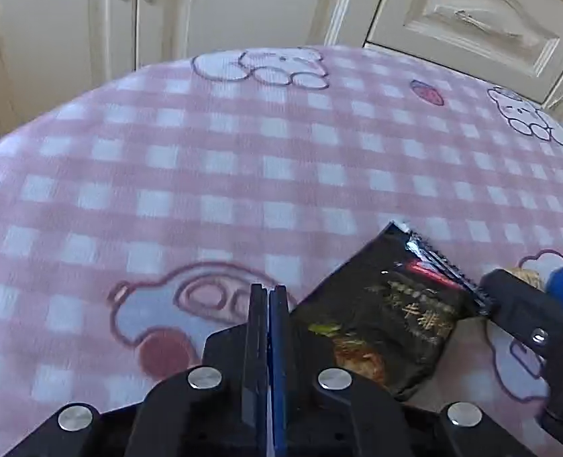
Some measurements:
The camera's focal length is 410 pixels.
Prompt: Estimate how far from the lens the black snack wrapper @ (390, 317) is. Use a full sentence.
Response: Looking through the camera, the black snack wrapper @ (390, 317) is about 12.9 cm away.

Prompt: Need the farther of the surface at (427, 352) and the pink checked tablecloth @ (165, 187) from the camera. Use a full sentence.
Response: Of the surface at (427, 352) and the pink checked tablecloth @ (165, 187), the one sitting further away is the pink checked tablecloth @ (165, 187).

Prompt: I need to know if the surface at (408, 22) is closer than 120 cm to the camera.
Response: yes

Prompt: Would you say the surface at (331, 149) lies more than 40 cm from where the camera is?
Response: no

